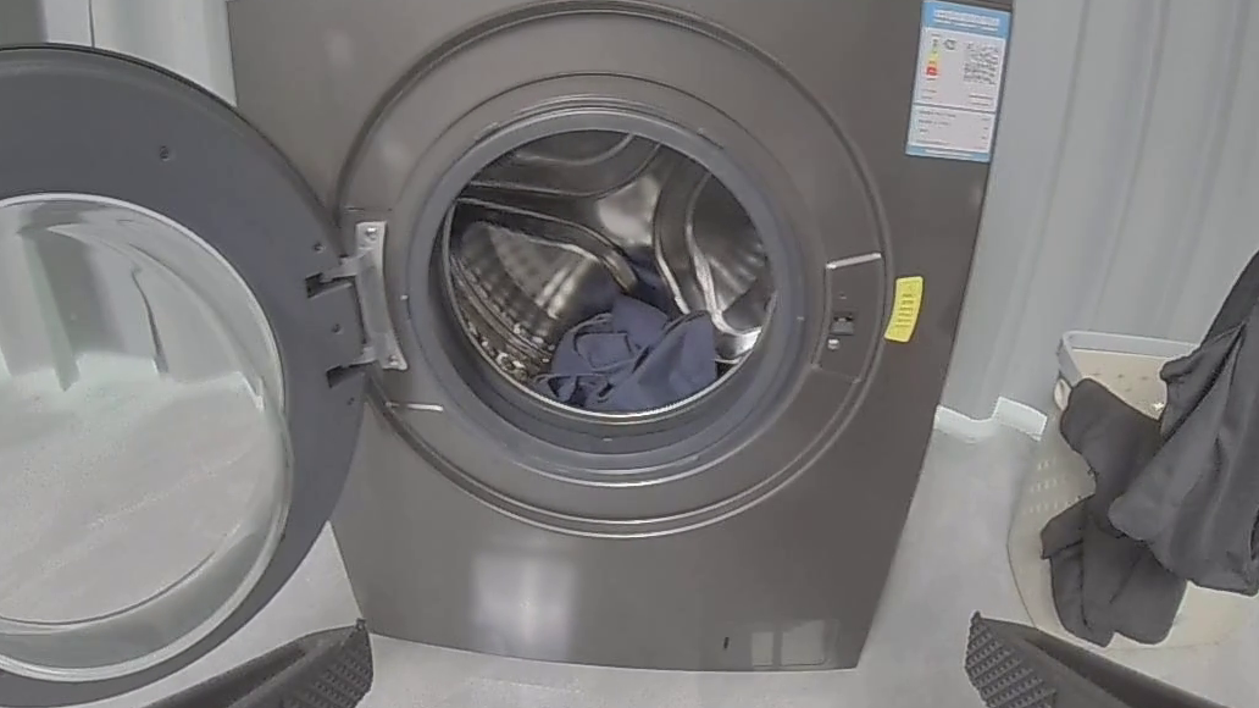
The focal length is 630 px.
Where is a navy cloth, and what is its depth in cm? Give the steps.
Location: (636, 357)
Opposite edges: (554, 354), (715, 354)
Size in pixels = 715 - 554 = 161 px
Actual size ≈ 17.6 cm
Distance = focal length × actual size / size in pixels = 630 × 17.6 / 161 = 68.9 cm
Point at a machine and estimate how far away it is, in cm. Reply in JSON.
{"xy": [75, 337], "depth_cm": 30.6}
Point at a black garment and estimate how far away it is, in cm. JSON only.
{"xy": [1172, 493], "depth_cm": 35.7}
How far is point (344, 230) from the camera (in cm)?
49.0
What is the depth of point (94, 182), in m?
0.29
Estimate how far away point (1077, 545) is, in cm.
60.2
